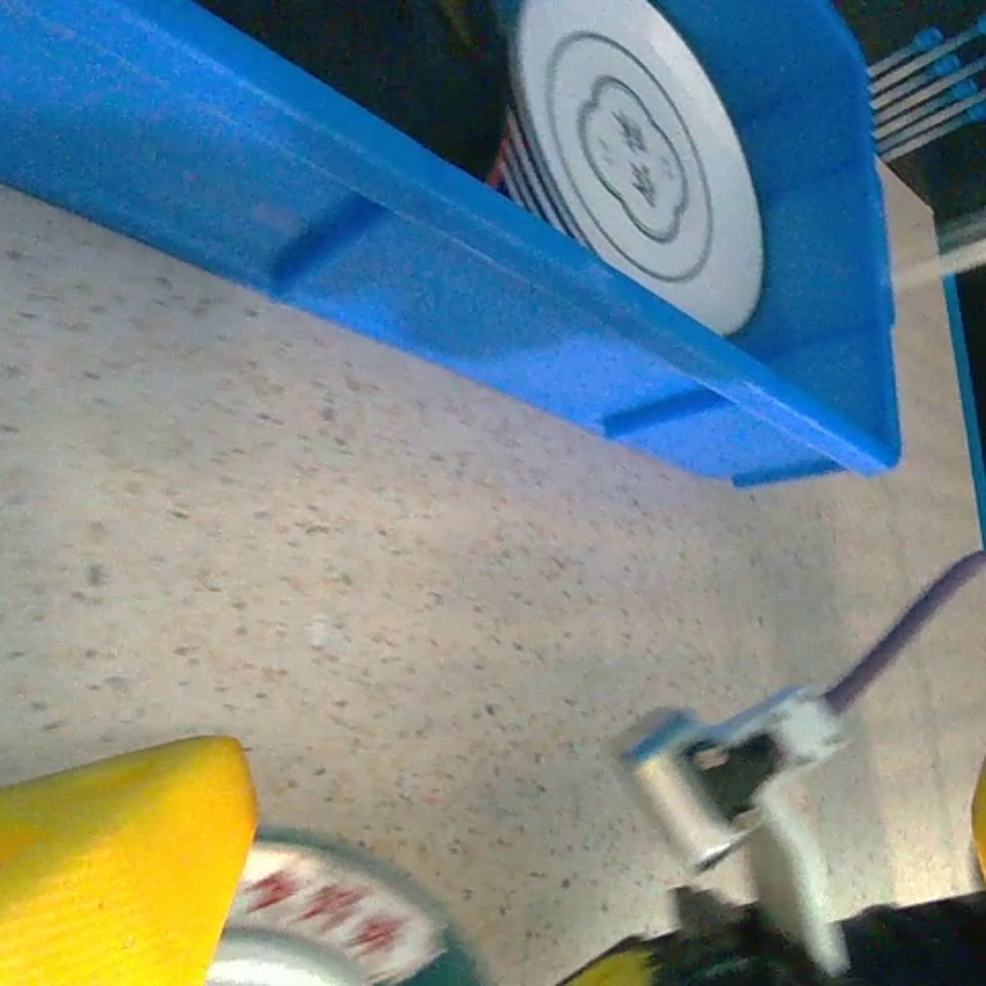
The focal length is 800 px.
What's the approach distance from the fingertips to the white plate located at (629, 155), in millimeters?
~328 mm

hmm, the blue bin located at (144, 118)... left of my hand or right?
Left

Along the approach direction, how far must the gripper still advance to reach the blue bin located at (144, 118), in millimeters?
~116 mm

Would the jaws have to travel up or down in the wrist-cam image to be aimed directly at the blue bin located at (144, 118)?
Up

